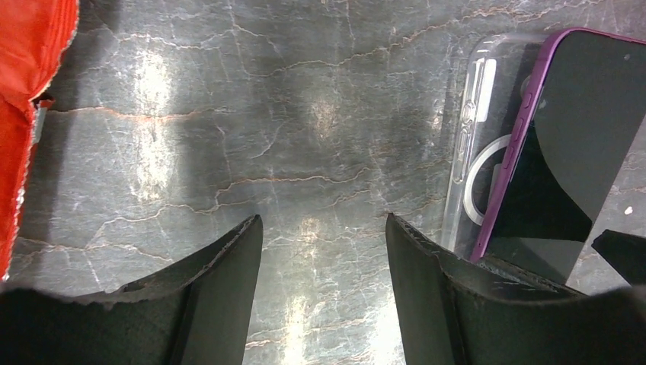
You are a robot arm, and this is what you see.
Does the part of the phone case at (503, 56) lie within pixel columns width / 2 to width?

Yes.

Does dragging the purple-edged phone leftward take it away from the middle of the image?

No.

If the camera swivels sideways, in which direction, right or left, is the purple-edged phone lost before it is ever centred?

Left.

